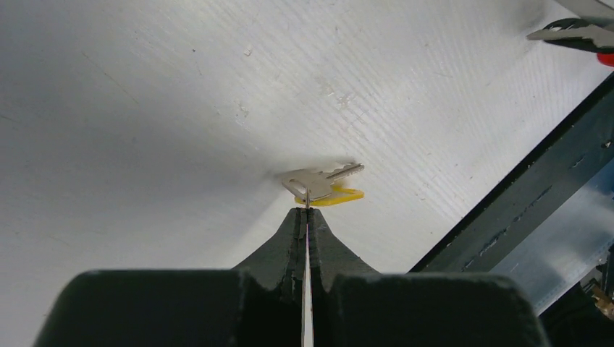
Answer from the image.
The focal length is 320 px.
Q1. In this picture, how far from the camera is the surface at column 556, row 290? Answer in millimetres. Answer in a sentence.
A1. Looking through the camera, the surface at column 556, row 290 is about 623 mm away.

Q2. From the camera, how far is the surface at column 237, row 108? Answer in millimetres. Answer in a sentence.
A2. The range from the camera to the surface at column 237, row 108 is 143 mm.

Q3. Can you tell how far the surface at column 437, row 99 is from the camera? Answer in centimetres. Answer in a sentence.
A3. The surface at column 437, row 99 appears at a camera distance of 19.4 cm.

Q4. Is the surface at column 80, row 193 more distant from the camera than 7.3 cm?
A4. Yes

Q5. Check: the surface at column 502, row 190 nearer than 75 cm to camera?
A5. Yes

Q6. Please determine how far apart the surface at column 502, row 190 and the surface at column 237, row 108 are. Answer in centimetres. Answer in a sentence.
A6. A string stretched from the surface at column 502, row 190 to the surface at column 237, row 108 would measure 27.6 cm.

